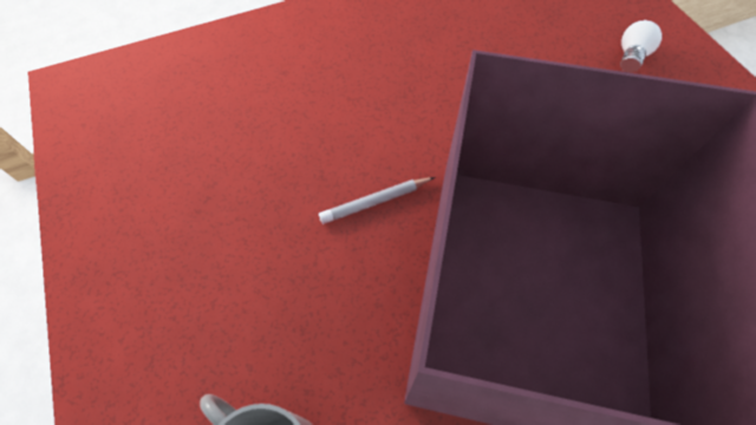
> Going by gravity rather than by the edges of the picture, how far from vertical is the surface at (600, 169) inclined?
0°
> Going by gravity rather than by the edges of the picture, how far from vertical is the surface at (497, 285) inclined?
90°
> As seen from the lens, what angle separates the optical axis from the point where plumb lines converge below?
28°
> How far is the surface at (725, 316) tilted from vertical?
0°
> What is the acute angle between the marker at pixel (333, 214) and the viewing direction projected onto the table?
68°
